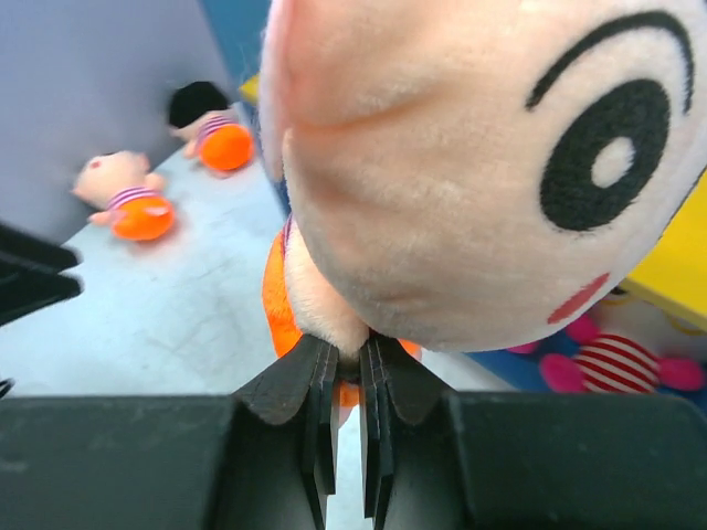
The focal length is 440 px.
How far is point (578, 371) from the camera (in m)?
0.435
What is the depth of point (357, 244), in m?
0.093
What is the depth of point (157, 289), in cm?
63.3
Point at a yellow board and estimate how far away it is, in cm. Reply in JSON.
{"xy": [668, 278], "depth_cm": 26.2}
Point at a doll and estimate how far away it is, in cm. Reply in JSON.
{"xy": [484, 157], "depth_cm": 7.5}
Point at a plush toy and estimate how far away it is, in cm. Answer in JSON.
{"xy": [202, 120], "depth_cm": 71.6}
